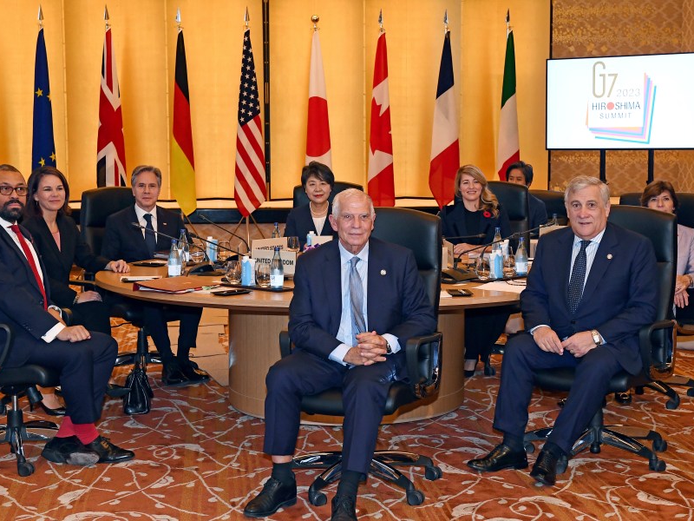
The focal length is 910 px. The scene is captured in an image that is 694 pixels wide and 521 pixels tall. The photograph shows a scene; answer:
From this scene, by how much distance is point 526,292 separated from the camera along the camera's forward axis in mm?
4192

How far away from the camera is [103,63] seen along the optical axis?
26.2 feet

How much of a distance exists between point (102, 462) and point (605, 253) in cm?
242

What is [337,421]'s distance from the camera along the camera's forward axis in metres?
4.64

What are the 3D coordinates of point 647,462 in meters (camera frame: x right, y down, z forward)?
(1.35, 0.91, 4.11)

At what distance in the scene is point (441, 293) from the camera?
4313mm

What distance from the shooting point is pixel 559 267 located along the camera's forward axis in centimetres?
410

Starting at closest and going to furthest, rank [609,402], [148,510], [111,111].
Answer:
[148,510] → [609,402] → [111,111]

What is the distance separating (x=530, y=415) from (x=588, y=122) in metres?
3.79

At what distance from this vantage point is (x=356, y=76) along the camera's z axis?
29.4 ft

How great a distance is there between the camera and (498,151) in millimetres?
8561

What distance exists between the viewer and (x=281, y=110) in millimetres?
8783

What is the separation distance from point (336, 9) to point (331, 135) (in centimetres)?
121

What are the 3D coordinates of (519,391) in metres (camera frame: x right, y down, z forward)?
(0.75, 0.57, 3.98)

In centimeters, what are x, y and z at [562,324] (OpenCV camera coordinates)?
(96, 28, 406)

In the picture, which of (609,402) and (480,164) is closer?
(609,402)

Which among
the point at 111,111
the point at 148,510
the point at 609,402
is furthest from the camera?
the point at 111,111

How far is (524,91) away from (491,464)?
18.7ft

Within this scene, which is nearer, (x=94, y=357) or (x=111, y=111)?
(x=94, y=357)

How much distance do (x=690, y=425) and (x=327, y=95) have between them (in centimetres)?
528

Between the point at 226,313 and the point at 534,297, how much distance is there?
14.5 ft

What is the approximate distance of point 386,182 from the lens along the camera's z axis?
8316mm

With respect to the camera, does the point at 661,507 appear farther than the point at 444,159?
No
